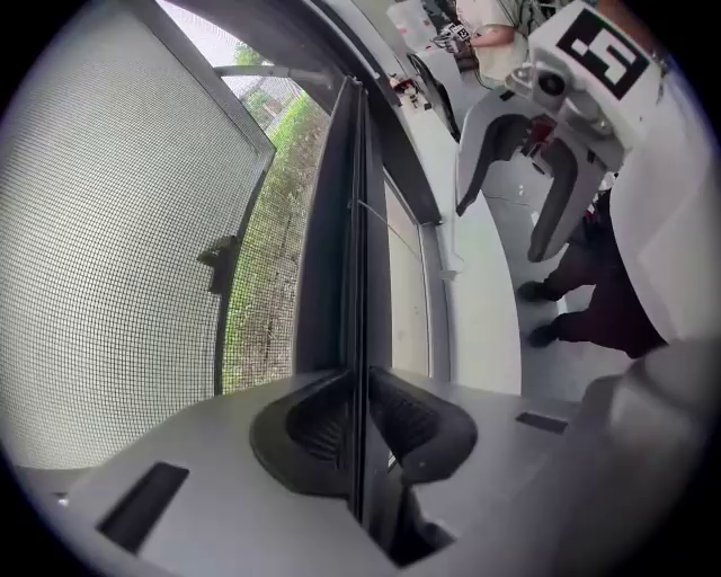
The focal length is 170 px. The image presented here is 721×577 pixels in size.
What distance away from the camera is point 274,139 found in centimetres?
38.0

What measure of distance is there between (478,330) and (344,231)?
729 mm

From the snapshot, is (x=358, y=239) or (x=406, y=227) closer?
(x=358, y=239)

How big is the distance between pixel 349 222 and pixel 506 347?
76.8 centimetres

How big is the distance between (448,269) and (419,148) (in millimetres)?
950

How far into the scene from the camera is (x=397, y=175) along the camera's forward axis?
561mm

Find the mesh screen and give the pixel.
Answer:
(113, 225)

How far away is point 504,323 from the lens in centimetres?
55.5

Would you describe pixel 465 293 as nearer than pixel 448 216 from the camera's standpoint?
Yes

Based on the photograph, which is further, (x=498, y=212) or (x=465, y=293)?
(x=498, y=212)

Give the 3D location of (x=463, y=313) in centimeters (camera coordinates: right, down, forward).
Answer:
(45.1, 11.5, 66.1)

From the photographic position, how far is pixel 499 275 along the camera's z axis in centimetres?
60.2

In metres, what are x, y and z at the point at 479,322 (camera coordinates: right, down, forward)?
(0.502, 0.149, 0.616)

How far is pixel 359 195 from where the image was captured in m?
0.143

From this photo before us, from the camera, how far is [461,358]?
62.3 centimetres

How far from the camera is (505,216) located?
0.906 meters

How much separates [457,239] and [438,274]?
203mm

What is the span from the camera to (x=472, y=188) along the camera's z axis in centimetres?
10.2
